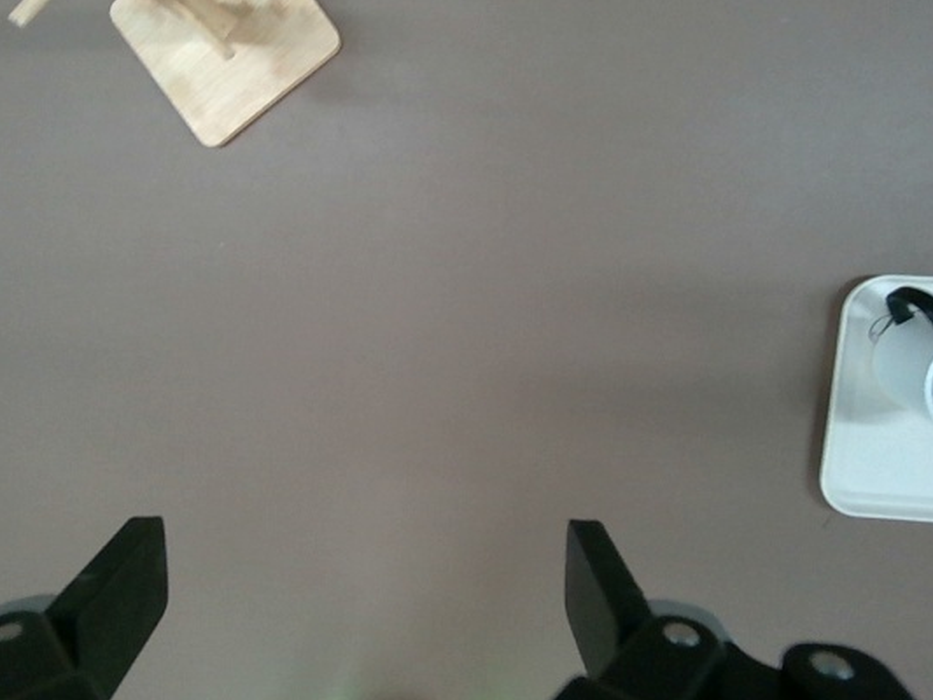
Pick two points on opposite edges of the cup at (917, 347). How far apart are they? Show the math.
Actual span: about 9.9 cm
Endpoints: (917, 289), (917, 410)
Apparent span = 410 - 289 = 121 px
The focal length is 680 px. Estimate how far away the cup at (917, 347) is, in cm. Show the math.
Distance from the camera = focal length * actual span / apparent span = 680 * 9.9 / 121 = 55.6 cm
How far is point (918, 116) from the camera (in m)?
0.57
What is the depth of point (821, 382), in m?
0.61
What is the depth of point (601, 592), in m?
0.12
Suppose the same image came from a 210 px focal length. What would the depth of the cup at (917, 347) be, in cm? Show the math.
Distance from the camera = focal length * actual span / apparent span = 210 * 9.9 / 121 = 17.2 cm
